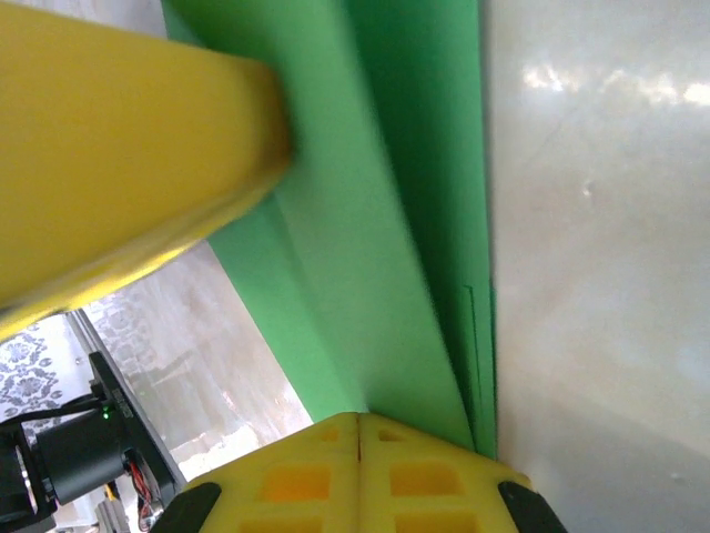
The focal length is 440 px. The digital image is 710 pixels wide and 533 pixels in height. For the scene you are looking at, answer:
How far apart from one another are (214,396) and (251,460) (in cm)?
11.6

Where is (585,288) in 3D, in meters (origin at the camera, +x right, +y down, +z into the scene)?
(0.027, 0.002, 0.052)

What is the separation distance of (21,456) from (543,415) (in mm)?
414

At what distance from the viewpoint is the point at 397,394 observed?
3.25 inches

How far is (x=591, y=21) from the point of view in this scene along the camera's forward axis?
0.044 m

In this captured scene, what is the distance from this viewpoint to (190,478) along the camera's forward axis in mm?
260

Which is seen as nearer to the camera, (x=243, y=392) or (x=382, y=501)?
(x=382, y=501)

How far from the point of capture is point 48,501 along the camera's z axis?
0.335 meters

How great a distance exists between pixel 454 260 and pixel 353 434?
38mm

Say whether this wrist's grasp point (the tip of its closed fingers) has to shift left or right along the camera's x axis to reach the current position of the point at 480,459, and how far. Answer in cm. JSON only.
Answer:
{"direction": "right", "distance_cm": 2.0}

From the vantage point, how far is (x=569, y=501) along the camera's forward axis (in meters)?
0.061

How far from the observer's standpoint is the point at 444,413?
75mm

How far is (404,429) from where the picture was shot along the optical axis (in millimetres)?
81

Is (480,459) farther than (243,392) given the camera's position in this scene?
No

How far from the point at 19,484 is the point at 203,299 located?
0.298 meters

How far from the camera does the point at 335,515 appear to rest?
5.6 cm

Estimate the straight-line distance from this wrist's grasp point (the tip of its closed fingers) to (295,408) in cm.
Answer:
3.3

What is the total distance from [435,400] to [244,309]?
0.237 ft

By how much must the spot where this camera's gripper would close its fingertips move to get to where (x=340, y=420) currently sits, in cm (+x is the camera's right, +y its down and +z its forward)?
(-0.4, -0.6, -0.8)

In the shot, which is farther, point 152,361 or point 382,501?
point 152,361

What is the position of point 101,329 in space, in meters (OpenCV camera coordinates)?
(-0.221, 0.051, 0.377)

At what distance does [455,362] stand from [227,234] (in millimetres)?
74

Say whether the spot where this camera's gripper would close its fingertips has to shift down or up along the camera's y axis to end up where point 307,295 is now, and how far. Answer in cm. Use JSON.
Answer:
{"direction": "up", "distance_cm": 3.0}

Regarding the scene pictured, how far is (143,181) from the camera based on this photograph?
0.049m

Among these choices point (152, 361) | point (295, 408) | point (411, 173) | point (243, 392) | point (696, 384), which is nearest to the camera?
point (696, 384)

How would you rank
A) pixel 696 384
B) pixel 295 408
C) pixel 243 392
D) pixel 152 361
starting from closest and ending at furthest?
1. pixel 696 384
2. pixel 295 408
3. pixel 243 392
4. pixel 152 361

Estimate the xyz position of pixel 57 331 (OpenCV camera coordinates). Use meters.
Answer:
(-0.421, 0.085, 0.610)
